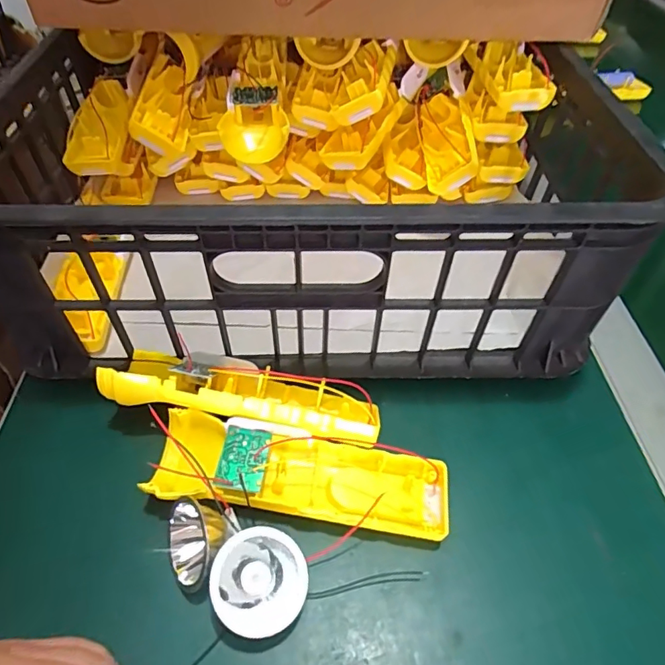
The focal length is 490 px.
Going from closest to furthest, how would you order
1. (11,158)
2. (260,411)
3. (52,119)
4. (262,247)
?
(262,247) → (260,411) → (11,158) → (52,119)

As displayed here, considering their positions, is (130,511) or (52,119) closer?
(130,511)

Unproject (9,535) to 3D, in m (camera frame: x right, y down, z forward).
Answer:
(-0.180, 0.112, 0.267)

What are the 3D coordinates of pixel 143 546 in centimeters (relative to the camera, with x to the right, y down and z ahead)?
(-10.4, 11.7, 26.7)

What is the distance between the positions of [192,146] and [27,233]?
0.19 m

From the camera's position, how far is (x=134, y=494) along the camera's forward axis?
0.28 metres

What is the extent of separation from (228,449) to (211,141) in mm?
250

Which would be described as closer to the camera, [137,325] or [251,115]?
[137,325]

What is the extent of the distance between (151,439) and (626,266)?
11.61 inches

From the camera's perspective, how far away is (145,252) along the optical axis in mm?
254

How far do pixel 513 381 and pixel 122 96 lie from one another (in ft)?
1.27

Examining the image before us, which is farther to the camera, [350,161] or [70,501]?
[350,161]

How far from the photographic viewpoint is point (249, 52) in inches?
16.14

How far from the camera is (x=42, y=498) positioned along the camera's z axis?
280mm

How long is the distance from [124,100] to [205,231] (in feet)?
0.80

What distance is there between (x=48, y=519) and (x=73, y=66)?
355 mm

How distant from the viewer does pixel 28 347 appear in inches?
12.21

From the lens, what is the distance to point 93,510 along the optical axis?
27.7 cm

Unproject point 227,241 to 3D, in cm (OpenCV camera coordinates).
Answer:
(-5.4, -4.7, 24.7)

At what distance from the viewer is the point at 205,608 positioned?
247 mm

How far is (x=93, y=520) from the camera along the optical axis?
0.898 ft

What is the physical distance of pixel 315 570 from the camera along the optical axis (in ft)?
0.85

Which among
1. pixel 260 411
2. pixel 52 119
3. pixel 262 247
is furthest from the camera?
pixel 52 119
